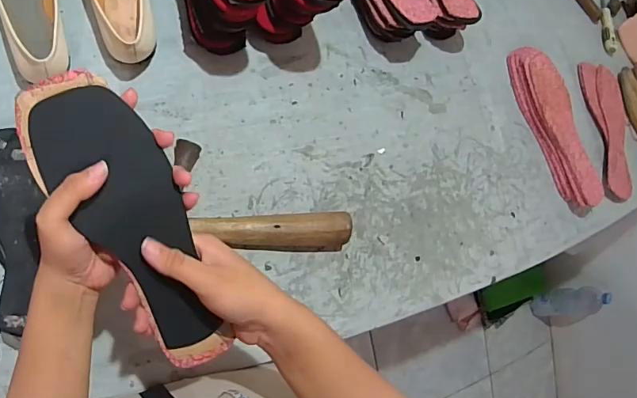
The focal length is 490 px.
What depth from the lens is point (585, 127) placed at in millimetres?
761

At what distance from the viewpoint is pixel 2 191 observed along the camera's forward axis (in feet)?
1.41

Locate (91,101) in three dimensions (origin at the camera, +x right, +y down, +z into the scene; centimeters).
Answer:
(-14.8, -6.6, 29.3)

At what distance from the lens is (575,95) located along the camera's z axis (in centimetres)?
77.2

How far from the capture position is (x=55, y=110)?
0.940 feet

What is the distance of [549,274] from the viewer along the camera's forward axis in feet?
4.77

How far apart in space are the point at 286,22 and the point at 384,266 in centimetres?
30.9

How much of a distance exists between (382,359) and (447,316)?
22.8cm

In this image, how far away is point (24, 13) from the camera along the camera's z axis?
46.2cm

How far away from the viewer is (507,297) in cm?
146.8

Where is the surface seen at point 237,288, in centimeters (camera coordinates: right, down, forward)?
(-5.4, 6.1, 32.6)

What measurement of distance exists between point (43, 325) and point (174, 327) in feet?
0.32

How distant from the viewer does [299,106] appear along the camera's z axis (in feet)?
1.94

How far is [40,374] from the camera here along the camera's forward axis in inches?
11.65

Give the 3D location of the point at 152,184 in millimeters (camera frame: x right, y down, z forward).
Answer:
(-110, -10, 310)
